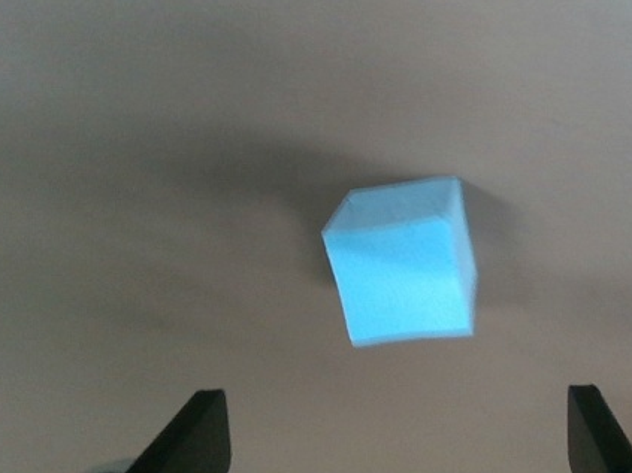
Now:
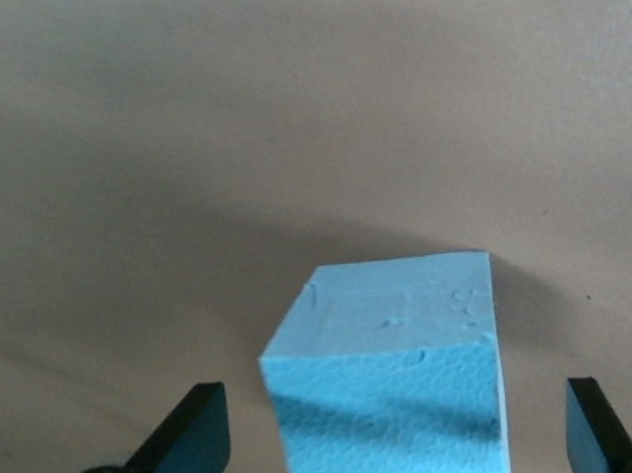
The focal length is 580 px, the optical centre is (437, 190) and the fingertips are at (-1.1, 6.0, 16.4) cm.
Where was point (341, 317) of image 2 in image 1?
[365, 211]
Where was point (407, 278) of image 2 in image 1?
[404, 194]
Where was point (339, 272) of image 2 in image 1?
[363, 192]
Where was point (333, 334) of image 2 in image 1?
[361, 219]
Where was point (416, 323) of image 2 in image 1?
[409, 214]
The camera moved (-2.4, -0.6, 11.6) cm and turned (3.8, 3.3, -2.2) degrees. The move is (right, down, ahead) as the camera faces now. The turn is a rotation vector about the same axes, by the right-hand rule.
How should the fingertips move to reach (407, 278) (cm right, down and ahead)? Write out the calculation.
In image 1: (404, 194)
Lens distortion: small
Without the rotation = (404, 194) rotated by (-3.8, -3.3, 2.2) degrees = (369, 231)
Disparity in y = 231 - 278 = -47 px
Pixels from centre = 231 - 190 = 41 px
Depth = (focal length · move down - pixels from centre · move ahead) / disparity = (580 · (-0.6) - 41 · 11.6) / (-47) = (-348 - 475.6) / (-47) = -823.6 / (-47) = 17.5 cm
Right of the camera = (x - centre x) · depth / focal length = (407 - 437) · 17.5 / 580 = -0.9 cm
Down from the camera = (y - centre y) · depth / focal length = (278 - 190) · 17.5 / 580 = 2.7 cm
Offset = (right, down, depth) - fingertips = (-0.9, 2.7, 17.5) - (-1.1, 6.0, 16.4) = (0.2, -3.3, 1.1) cm
Between the fingers? no
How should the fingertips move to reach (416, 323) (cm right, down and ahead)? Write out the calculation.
In image 1: (409, 214)
Lens distortion: small
Without the rotation = (409, 214) rotated by (-3.8, -3.3, 2.2) degrees = (374, 251)
Disparity in y = 251 - 323 = -72 px
Pixels from centre = 251 - 190 = 61 px
Depth = (focal length · move down - pixels from centre · move ahead) / disparity = (580 · (-0.6) - 61 · 11.6) / (-72) = (-348 - 707.6) / (-72) = -1055.6 / (-72) = 14.7 cm
Right of the camera = (x - centre x) · depth / focal length = (416 - 437) · 14.7 / 580 = -0.5 cm
Down from the camera = (y - centre y) · depth / focal length = (323 - 190) · 14.7 / 580 = 3.4 cm
Offset = (right, down, depth) - fingertips = (-0.5, 3.4, 14.7) - (-1.1, 6.0, 16.4) = (0.6, -2.6, -1.7) cm
Between the fingers? no
